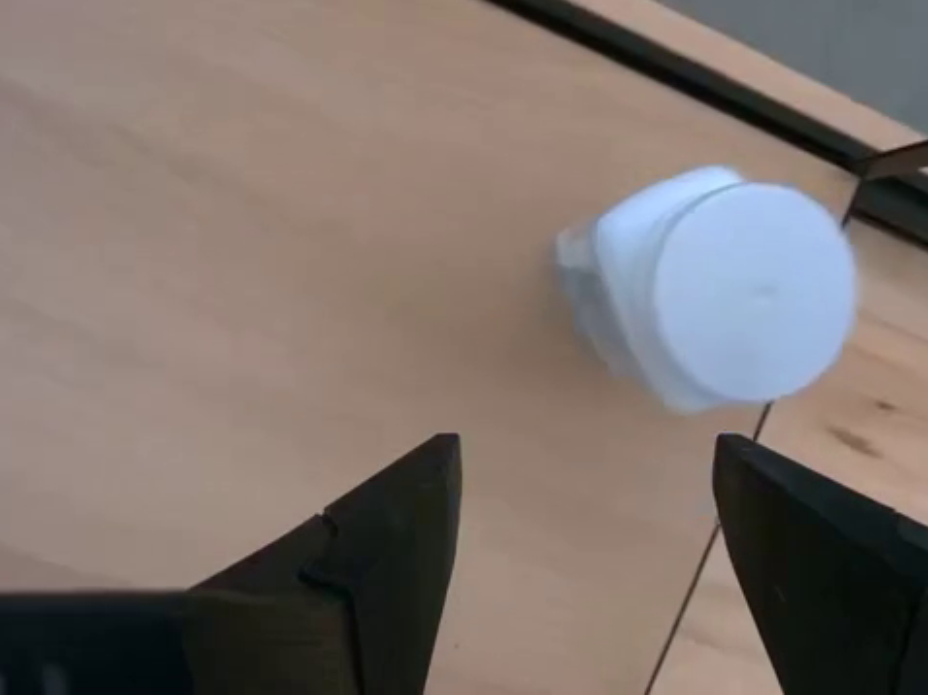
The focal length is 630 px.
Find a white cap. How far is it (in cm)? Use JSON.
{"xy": [754, 278], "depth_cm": 11.0}
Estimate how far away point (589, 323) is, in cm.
18.4
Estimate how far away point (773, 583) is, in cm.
8.5
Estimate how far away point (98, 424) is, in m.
0.182
